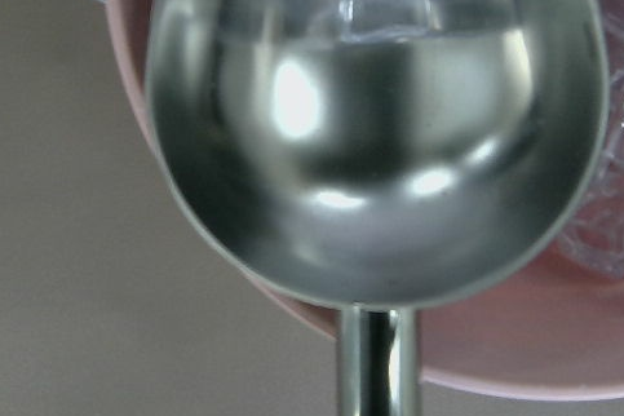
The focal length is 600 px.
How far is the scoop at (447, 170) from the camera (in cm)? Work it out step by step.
Real size ≈ 8.9 cm
Edges: (186, 213), (598, 146)
Size in pixels = sqrt((598 - 186)^2 + (213 - 146)^2) = 417 px
Depth = focal length * real size / size in pixels = 600 * 8.9 / 417 = 12.8 cm
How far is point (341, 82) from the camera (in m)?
0.14
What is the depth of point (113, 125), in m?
0.23
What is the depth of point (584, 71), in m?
0.13
